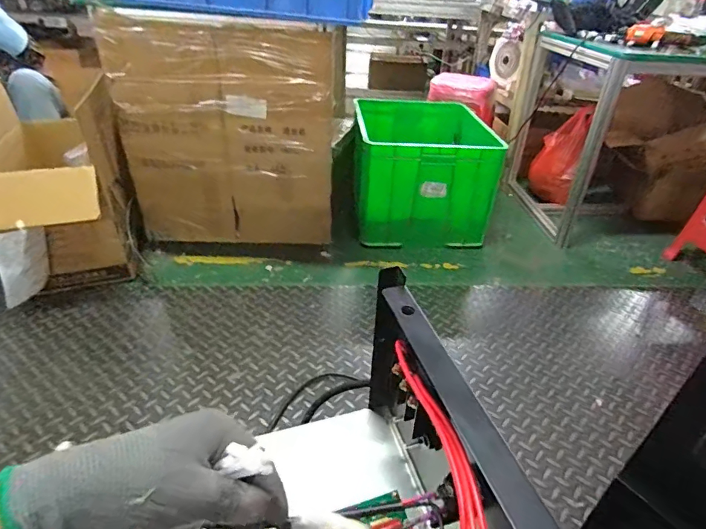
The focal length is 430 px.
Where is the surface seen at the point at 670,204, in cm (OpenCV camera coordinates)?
(133.2, -25.4, 172.1)

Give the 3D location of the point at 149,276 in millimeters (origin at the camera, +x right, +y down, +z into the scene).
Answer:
(-635, 36, 1375)

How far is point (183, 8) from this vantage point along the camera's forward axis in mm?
1014

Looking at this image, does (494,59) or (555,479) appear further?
(494,59)

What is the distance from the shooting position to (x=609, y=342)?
122.5cm

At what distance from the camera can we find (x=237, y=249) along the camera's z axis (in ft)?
4.896

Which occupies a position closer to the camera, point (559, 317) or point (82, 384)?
point (82, 384)

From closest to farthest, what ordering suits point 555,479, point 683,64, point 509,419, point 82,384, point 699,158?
point 82,384 → point 555,479 → point 509,419 → point 683,64 → point 699,158

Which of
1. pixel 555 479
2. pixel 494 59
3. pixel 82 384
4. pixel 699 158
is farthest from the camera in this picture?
pixel 494 59

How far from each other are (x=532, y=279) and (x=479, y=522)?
1314 mm

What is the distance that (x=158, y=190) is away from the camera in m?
1.389

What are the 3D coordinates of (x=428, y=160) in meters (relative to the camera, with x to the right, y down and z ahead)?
(0.249, -0.344, 1.387)

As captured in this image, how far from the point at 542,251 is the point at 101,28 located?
5.102ft

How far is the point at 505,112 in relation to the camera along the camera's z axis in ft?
6.833

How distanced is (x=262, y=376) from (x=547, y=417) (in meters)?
0.687

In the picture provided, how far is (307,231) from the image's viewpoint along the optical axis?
144.1 cm

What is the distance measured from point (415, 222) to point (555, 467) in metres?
0.909

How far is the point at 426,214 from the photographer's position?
1548 mm

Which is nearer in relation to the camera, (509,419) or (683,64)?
(509,419)

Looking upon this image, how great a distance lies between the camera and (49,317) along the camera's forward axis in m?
1.229

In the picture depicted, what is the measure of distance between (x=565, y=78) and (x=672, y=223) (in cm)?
87.1

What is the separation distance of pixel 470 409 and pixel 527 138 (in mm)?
2069

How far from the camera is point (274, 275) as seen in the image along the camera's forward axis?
1411mm
